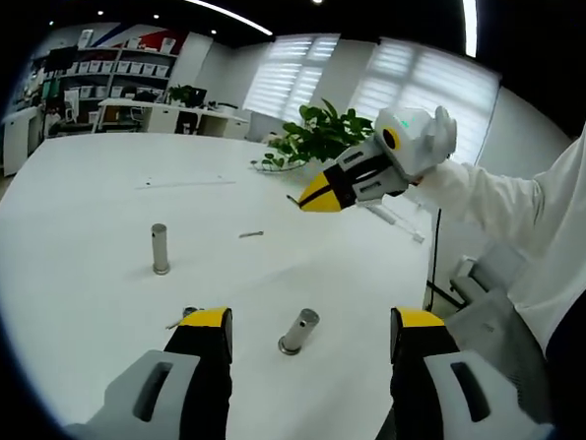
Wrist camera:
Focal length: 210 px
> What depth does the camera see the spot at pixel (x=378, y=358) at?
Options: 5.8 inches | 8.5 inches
8.5 inches
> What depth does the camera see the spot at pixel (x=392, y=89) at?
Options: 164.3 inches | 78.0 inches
78.0 inches
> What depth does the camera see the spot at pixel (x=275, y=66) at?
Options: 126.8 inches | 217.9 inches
126.8 inches
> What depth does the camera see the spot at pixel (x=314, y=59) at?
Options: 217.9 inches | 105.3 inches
105.3 inches
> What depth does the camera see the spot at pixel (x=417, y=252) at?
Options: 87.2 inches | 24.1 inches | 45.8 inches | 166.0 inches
24.1 inches
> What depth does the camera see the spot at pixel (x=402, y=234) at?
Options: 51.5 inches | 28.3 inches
28.3 inches
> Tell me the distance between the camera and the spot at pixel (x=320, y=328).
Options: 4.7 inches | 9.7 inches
9.7 inches
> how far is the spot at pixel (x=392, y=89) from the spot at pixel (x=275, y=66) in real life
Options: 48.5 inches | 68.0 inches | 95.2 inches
95.2 inches
